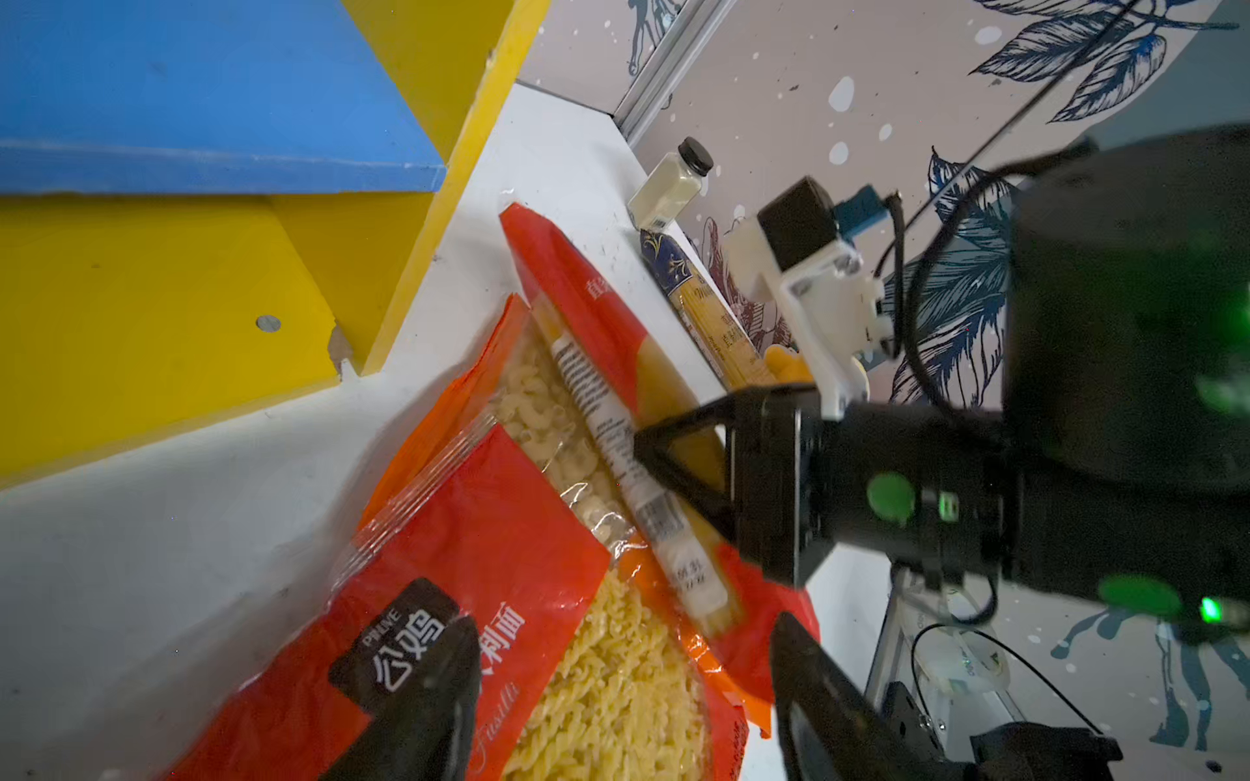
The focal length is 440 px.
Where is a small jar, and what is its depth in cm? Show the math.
Position in the image: (674, 183)
Edges: (652, 171), (688, 203)
Span in pixels = √((688 − 652)² + (203 − 171)²) = 48 px
Actual span ≈ 5.3 cm
Distance from the camera = focal length × actual span ÷ span in pixels = 440 × 5.3 ÷ 48 = 48.6 cm
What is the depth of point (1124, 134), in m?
0.40
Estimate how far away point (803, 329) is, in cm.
18.0
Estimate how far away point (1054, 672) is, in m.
0.52
